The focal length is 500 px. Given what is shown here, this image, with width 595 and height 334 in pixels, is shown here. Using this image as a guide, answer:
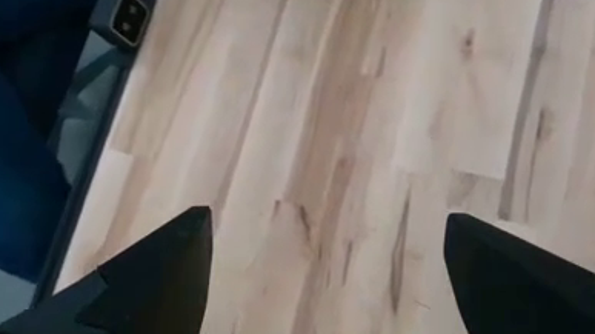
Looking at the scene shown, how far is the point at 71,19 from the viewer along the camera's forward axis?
0.897 meters

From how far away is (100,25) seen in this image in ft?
1.478

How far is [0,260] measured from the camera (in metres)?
0.748

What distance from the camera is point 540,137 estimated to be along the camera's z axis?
0.398 metres

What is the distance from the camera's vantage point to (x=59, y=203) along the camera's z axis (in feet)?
2.579

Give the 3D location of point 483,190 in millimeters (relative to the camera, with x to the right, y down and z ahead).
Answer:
(147, 18, 399)

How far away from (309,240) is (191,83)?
190mm

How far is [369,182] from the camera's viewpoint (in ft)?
1.380

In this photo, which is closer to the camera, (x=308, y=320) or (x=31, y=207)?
(x=308, y=320)

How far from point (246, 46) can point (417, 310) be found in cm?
27.8

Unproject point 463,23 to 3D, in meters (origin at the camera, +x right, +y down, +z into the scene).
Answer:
(0.144, -0.124, 0.430)

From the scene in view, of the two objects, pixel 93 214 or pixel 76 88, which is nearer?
pixel 93 214

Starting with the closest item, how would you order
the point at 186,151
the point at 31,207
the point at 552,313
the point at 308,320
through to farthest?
the point at 552,313 → the point at 308,320 → the point at 186,151 → the point at 31,207

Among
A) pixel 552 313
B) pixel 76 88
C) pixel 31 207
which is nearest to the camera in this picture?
pixel 552 313

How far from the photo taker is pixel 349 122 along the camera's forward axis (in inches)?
17.12

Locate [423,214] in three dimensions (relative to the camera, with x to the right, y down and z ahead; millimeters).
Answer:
(101, 38, 406)

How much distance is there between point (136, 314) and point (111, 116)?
0.464 meters

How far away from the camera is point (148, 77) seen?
0.490m

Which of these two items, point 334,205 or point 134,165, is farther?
point 134,165

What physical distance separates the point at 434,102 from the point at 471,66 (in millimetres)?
43

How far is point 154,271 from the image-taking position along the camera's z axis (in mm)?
74

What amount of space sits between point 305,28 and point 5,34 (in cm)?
64.6

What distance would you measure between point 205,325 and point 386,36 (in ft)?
0.977
